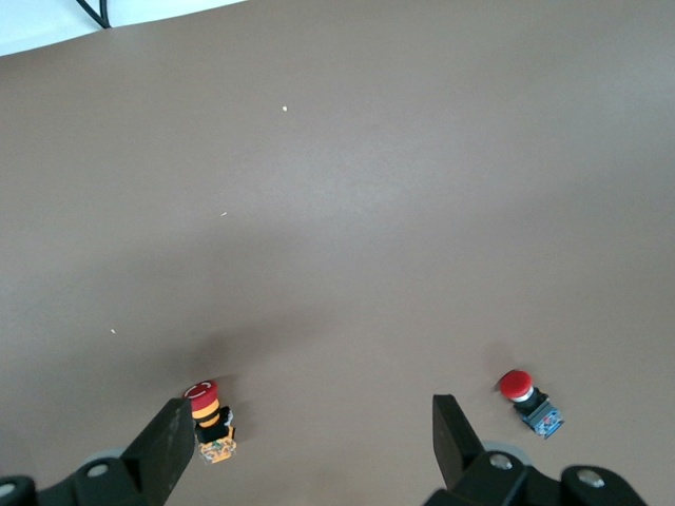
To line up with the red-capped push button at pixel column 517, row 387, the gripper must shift right.
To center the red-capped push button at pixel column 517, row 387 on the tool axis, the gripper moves 8.6 inches to the right and 5.0 inches down.
